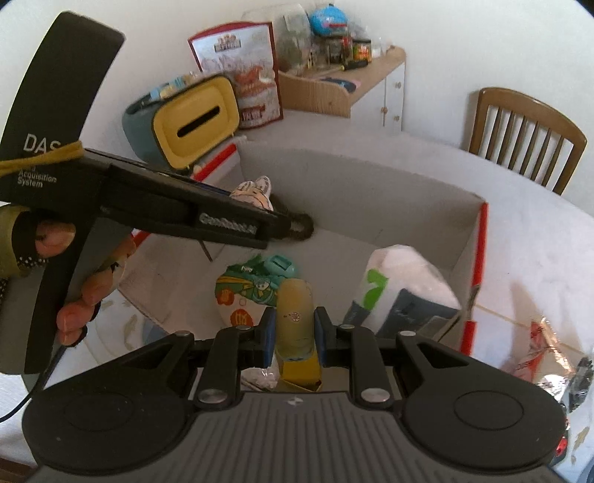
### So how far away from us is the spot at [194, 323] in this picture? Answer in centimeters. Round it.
28

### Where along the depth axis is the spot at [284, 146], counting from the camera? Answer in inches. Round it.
11

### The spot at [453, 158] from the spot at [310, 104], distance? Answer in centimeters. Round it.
33

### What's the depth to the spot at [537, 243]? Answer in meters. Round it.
0.29

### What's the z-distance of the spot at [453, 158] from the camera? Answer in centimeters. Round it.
42

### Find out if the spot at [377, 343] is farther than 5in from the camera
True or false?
false

